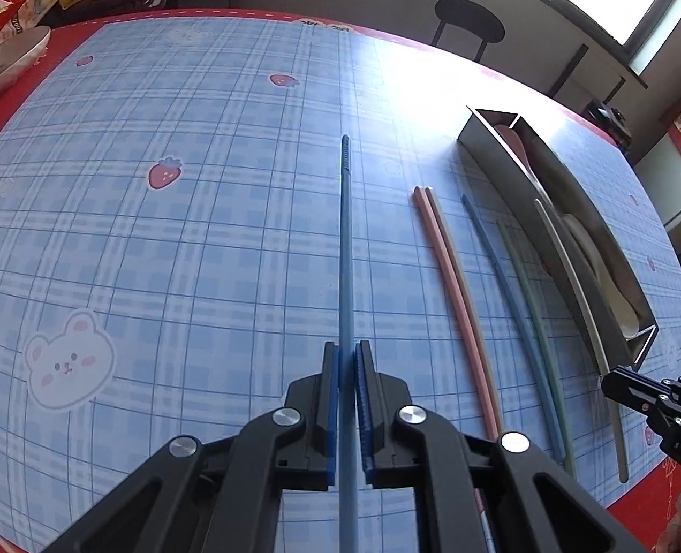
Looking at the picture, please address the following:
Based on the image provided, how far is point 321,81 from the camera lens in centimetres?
29.6

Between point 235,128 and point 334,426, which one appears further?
point 235,128

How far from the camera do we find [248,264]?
0.616 feet

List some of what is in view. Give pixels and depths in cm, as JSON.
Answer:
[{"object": "green chopstick", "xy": [531, 304], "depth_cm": 22.4}, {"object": "light blue chopstick", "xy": [347, 250], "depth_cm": 15.1}, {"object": "table", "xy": [183, 143], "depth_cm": 21.8}]

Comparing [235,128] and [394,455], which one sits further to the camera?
[235,128]

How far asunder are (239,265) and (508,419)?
19.4 cm

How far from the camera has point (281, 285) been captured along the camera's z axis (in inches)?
7.37

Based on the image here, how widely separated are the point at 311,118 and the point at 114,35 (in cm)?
34.7

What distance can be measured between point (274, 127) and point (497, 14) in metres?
1.24

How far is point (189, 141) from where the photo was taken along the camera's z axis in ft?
0.72

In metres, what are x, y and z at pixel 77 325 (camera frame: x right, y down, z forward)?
(-0.149, 0.028, 0.143)

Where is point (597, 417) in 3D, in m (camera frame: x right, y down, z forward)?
(0.215, 0.120, 0.197)

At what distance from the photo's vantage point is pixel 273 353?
168mm

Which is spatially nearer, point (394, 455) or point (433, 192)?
point (394, 455)

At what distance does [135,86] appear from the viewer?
9.36 inches

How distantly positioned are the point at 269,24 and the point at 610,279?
0.51m

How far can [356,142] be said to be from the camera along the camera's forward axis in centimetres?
26.0

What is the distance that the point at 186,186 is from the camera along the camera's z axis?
0.661ft
